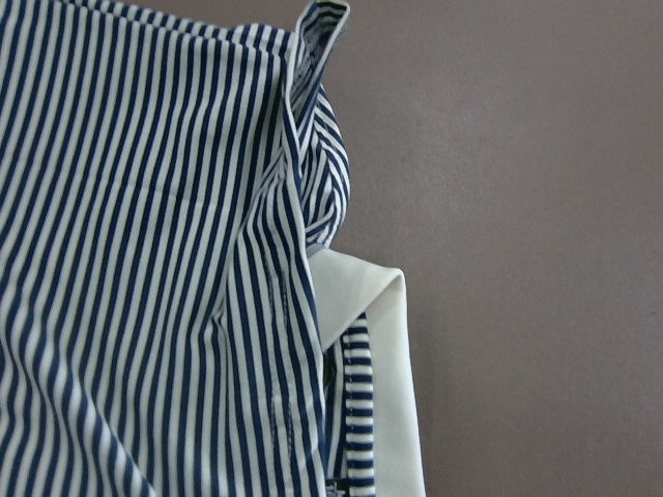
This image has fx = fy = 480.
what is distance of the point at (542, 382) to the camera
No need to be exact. 22 cm
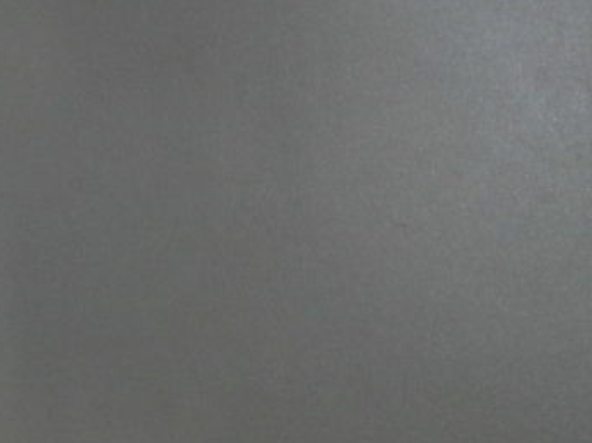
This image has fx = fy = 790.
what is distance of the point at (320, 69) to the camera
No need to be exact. 29 cm
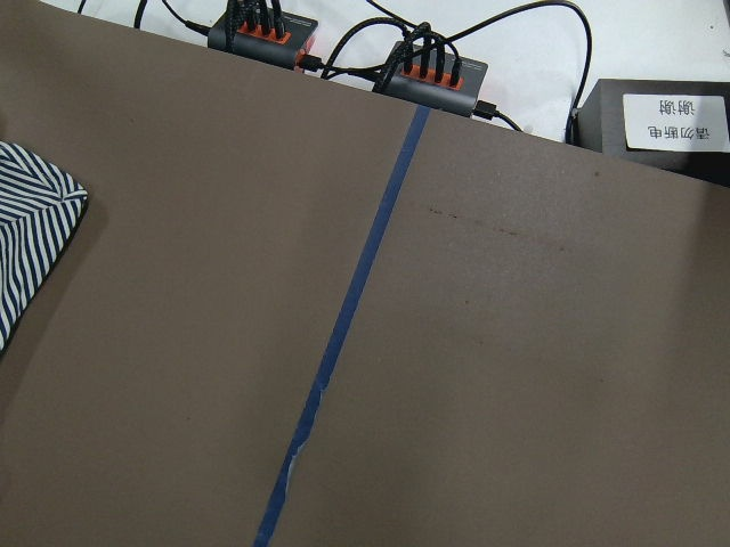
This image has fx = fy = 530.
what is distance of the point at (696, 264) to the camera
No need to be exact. 36 cm
